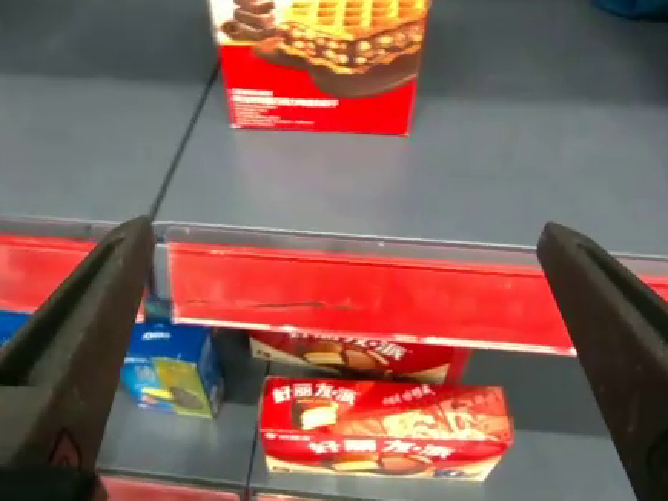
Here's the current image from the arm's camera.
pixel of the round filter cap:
not found
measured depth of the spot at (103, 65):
32.1 cm
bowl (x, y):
not found
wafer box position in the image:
(320, 51)
